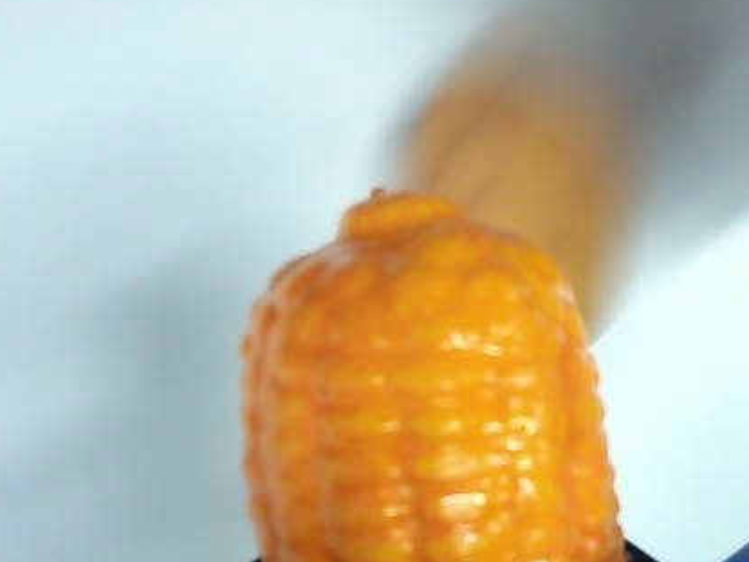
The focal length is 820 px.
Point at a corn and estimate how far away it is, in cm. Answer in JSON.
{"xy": [432, 519], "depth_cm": 8.9}
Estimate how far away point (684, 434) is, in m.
0.304
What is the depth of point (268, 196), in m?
0.272
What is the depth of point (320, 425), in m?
0.091
